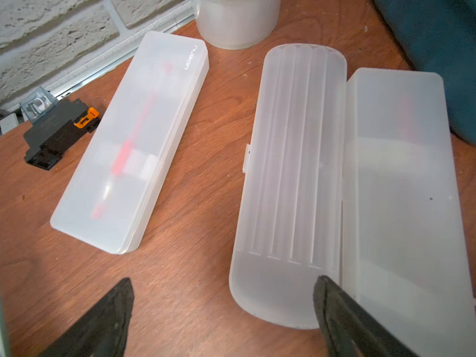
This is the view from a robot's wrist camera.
[INFO] the teal bin at (x=459, y=61) vs the ribbed frosted pencil case at (x=290, y=170) gripper proximity: The ribbed frosted pencil case
